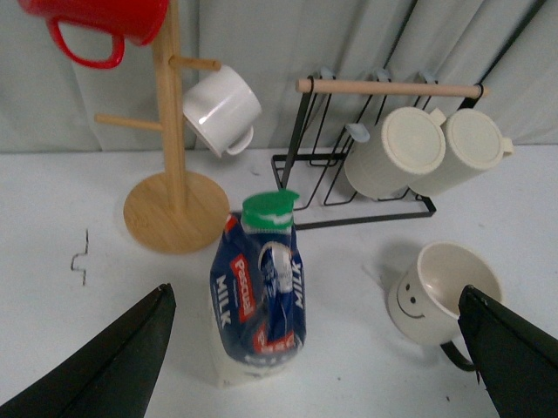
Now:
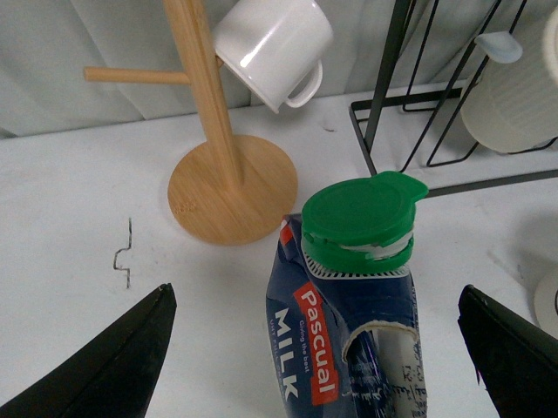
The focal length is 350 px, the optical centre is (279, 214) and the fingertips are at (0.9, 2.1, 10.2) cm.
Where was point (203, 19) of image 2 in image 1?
[180, 93]
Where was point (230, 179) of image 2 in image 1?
[178, 203]
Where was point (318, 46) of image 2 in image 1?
[251, 116]
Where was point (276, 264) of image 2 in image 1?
[220, 246]
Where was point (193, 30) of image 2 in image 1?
[173, 99]
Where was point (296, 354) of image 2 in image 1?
[230, 299]
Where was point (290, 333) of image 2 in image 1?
[227, 288]
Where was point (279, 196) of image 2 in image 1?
[214, 219]
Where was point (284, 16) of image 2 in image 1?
[231, 95]
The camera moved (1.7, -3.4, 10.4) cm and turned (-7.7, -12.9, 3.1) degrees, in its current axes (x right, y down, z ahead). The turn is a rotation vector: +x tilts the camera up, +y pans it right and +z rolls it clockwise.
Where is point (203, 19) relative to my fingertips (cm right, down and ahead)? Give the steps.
In image 1: (180, 93)
Lens distortion: small
Corrected for the turn = (180, 93) rotated by (7.7, 12.9, -3.1) degrees = (251, 47)
Disparity in x = 251 - 203 = 48 px
Pixels from centre = 251 - 279 = -28 px
Depth = (focal length × move right - pixels from centre × move ahead) / disparity = (350 × 1.7 - (-28) × 10.4) / 48 = (595 - (-291.2)) / 48 = 886.2 / 48 = 18.5 cm
Right of the camera ≈ -4.0 cm
Down from the camera ≈ -10.5 cm
Offset = (right, down, depth) - fingertips = (-4.0, -10.5, 18.5) - (0.9, 2.1, 10.2) = (-4.9, -12.6, 8.3) cm
Is that point where the fingertips would close? no
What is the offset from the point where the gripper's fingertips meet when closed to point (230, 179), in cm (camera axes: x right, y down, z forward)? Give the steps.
In image 1: (178, 203)
Lens distortion: small
Corrected for the turn = (178, 203) rotated by (7.7, 12.9, -3.1) degrees = (257, 160)
Disparity in x = 257 - 230 = 27 px
Pixels from centre = 257 - 279 = -22 px
Depth = (focal length × move right - pixels from centre × move ahead) / disparity = (350 × 1.7 - (-22) × 10.4) / 27 = (595 - (-228.8)) / 27 = 823.8 / 27 = 30.5 cm
Right of the camera = (x - centre x) × depth / focal length = (230 - 279) × 30.5 / 350 = -4.3 cm
Down from the camera = (y - centre y) × depth / focal length = (179 - 214) × 30.5 / 350 = -3.0 cm
Offset = (right, down, depth) - fingertips = (-4.3, -3.0, 30.5) - (0.9, 2.1, 10.2) = (-5.2, -5.1, 20.3) cm
Is that point where the fingertips would close? no
